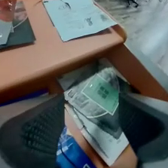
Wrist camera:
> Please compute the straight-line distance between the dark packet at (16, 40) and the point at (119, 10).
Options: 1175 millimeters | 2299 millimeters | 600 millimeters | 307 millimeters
2299 millimeters
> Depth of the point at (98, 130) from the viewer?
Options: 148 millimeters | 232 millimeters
148 millimeters
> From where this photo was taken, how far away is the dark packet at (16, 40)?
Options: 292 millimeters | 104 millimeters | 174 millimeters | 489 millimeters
104 millimeters
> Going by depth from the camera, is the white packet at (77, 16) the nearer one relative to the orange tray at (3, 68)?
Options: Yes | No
No
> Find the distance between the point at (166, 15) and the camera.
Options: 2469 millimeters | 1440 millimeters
2469 millimeters
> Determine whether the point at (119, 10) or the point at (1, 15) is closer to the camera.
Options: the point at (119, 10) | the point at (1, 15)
the point at (1, 15)
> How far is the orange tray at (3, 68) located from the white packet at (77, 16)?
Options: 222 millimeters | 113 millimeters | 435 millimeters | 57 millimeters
113 millimeters
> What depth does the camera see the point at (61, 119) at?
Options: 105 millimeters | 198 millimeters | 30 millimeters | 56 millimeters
105 millimeters
